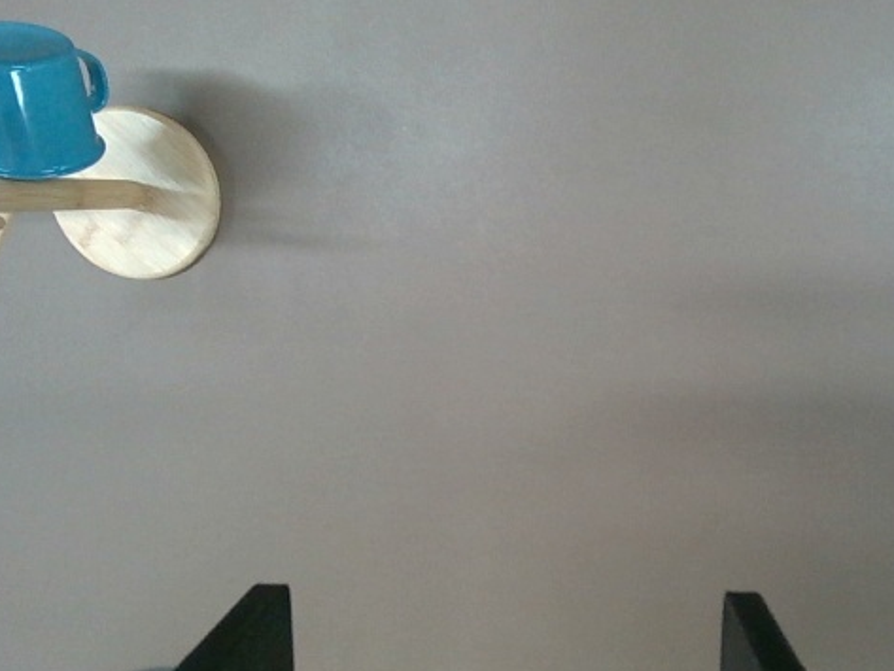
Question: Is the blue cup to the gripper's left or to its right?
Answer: I'd say left.

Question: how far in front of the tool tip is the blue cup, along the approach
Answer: About 26.7 cm along the axis.

